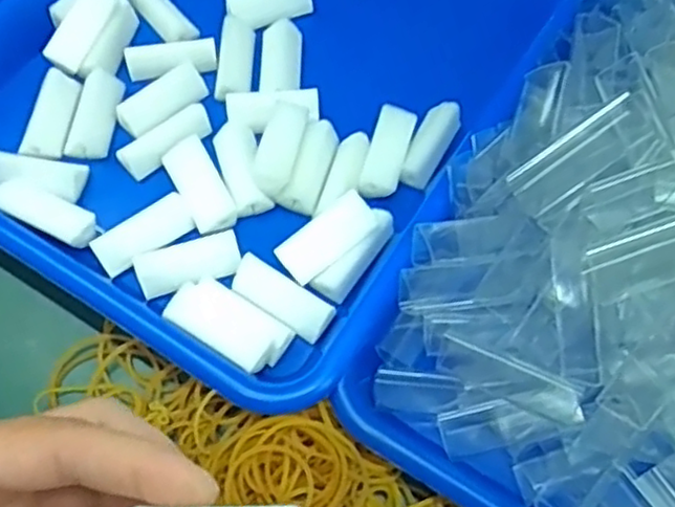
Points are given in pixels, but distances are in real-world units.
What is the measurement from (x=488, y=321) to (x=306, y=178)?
0.351ft

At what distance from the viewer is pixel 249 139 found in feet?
1.104

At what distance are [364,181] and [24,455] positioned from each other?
0.646 ft

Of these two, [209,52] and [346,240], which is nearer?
[346,240]

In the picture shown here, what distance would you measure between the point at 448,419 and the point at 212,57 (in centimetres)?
21.7

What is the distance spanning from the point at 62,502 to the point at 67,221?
0.138m

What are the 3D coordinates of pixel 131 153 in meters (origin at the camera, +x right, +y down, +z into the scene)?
(-0.099, -0.048, 0.339)

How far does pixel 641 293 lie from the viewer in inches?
10.89

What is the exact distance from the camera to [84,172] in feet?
1.100

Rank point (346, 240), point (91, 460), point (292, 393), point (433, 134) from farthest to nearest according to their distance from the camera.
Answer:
point (433, 134) → point (346, 240) → point (292, 393) → point (91, 460)

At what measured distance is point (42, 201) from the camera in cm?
31.9

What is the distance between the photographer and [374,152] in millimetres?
340

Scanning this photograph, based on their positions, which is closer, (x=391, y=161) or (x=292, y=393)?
(x=292, y=393)

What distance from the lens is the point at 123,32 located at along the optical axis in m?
0.370

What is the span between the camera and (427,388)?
0.964 feet

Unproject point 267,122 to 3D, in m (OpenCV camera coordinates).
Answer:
(-0.033, -0.063, 0.337)

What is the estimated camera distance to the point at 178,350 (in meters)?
0.286

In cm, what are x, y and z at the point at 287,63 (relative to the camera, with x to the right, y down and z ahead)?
(-2.7, -10.3, 38.2)

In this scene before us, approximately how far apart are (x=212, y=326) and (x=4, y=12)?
0.204 meters

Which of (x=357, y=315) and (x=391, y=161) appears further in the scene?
(x=391, y=161)

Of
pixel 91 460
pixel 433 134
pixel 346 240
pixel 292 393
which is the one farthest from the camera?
pixel 433 134

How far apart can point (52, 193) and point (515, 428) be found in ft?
0.746

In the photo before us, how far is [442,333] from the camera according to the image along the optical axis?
29.9 centimetres
